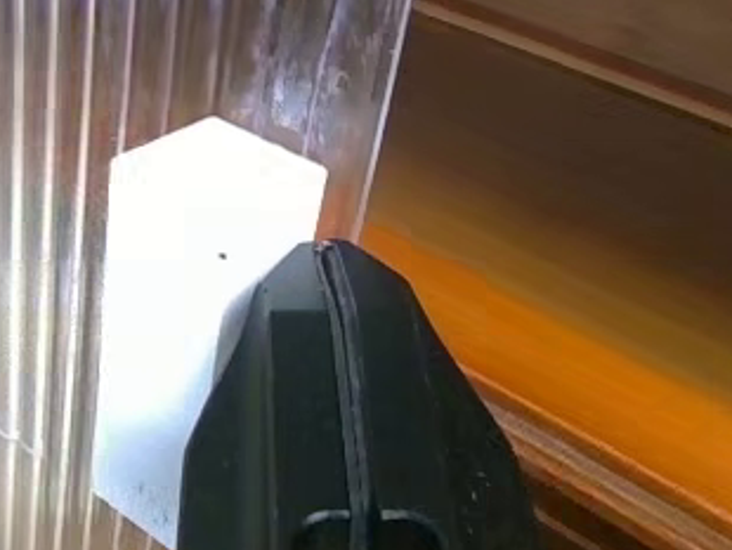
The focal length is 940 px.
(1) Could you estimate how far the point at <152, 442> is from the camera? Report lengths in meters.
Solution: 0.112
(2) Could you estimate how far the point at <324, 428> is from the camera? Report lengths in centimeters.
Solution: 7.5
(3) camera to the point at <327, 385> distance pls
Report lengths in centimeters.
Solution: 8.0
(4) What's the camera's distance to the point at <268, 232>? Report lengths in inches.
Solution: 4.0
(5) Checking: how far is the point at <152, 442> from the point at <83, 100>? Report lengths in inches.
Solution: 2.2
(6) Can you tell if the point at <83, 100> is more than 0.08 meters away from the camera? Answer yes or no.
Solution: Yes.
